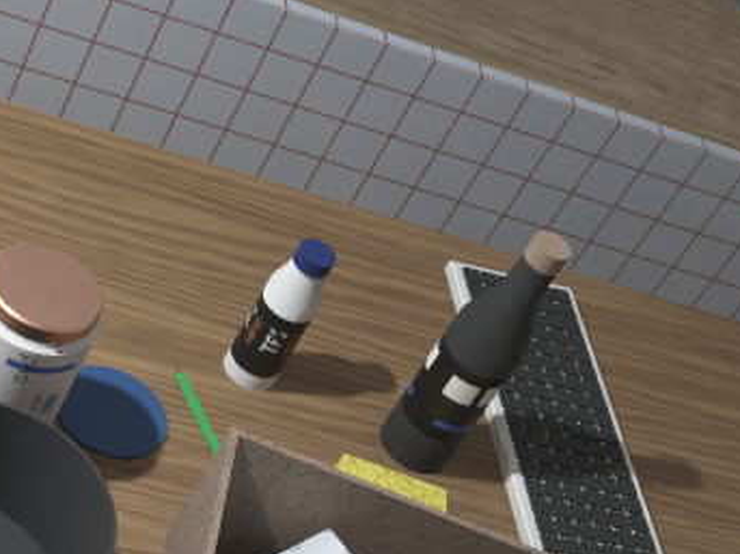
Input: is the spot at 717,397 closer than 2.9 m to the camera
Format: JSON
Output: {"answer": true}
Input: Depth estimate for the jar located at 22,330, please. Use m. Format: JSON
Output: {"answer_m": 1.21}
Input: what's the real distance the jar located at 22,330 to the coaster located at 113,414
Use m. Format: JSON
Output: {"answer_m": 0.18}
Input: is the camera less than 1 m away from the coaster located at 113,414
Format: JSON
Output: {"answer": false}
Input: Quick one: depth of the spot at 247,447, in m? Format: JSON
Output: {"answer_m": 1.24}
